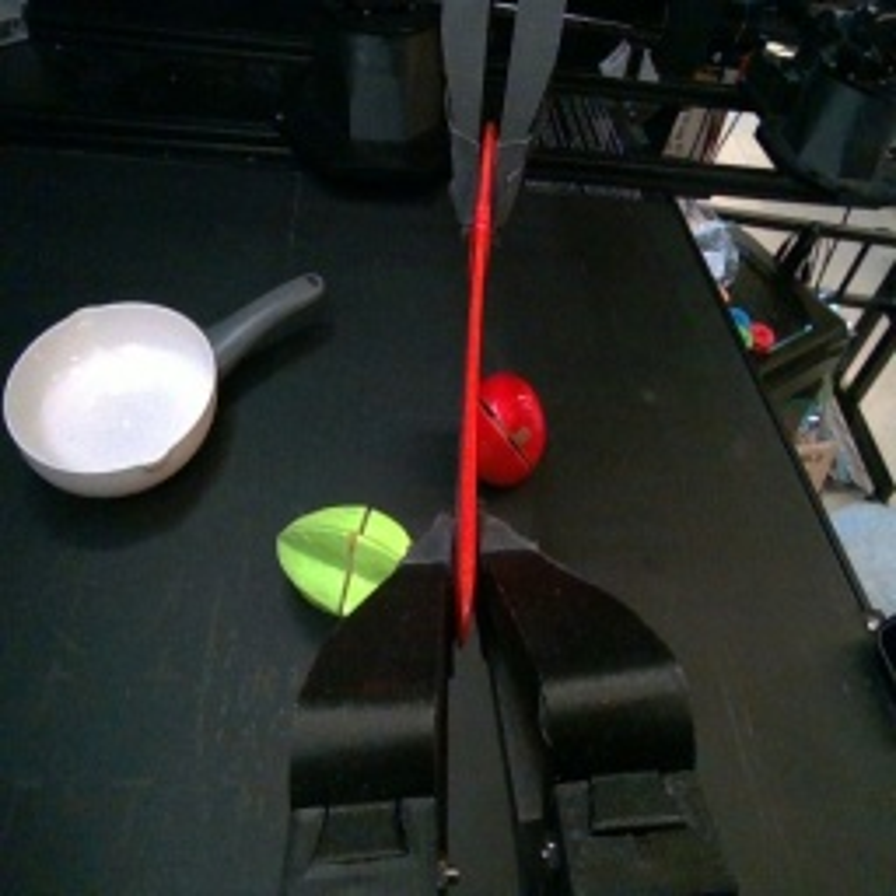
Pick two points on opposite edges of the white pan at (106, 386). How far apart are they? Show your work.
Physical span ~ 9.9 cm
Edges: (157, 307), (180, 466)
Span in the image = sqrt((180 - 157)**2 + (466 - 307)**2) = 161 px
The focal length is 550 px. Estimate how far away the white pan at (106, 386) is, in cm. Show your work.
Depth = focal length * physical span / span in the image = 550 * 9.9 / 161 = 33.8 cm
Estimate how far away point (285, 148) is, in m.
0.533
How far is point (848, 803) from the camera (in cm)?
28.5
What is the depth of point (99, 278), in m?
0.422
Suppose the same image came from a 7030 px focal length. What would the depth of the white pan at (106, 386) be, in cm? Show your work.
Depth = focal length * physical span / span in the image = 7030 * 9.9 / 161 = 432.3 cm
